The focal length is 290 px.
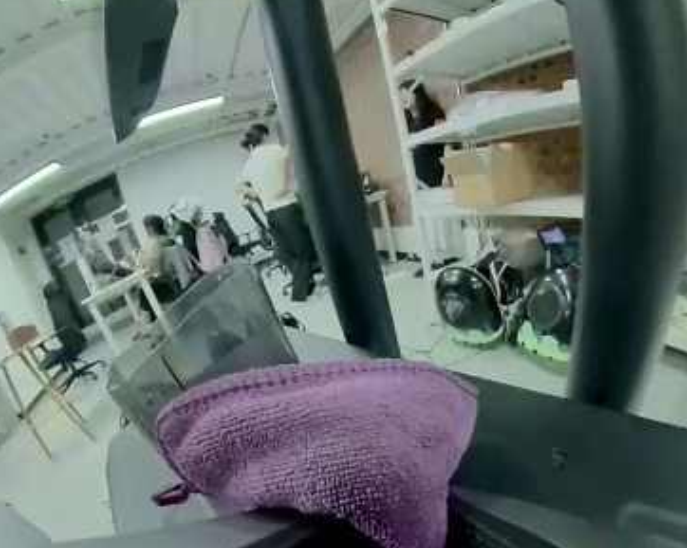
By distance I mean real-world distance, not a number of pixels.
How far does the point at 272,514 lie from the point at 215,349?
4.01 inches

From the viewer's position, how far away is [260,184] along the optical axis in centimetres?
253.2

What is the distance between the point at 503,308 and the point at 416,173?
1168 mm

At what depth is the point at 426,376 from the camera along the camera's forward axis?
9.1 cm

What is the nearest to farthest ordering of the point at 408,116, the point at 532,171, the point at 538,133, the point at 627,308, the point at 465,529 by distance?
the point at 465,529 < the point at 627,308 < the point at 532,171 < the point at 538,133 < the point at 408,116

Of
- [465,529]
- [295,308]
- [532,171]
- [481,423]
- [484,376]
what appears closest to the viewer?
[465,529]

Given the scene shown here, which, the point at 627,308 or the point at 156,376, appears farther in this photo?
the point at 156,376

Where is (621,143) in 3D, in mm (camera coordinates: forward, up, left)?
(78, 58, -100)

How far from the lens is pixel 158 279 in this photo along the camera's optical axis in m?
2.768

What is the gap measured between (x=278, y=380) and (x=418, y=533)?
0.209ft

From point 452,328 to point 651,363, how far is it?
119.0cm

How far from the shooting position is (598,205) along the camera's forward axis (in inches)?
3.72

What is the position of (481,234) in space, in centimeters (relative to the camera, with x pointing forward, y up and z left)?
(209.7, 34.4, -104.4)

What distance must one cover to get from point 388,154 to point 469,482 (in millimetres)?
3233

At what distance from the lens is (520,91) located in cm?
113.0

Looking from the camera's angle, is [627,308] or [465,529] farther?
[627,308]

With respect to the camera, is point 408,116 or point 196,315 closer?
point 196,315

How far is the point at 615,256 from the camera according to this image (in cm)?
9.1

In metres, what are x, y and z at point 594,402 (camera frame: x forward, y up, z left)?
(0.108, -0.065, -0.136)

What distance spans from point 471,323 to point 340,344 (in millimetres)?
1019

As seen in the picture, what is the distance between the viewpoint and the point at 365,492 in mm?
59

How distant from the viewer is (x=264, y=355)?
0.544 feet

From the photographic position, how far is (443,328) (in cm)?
148.4
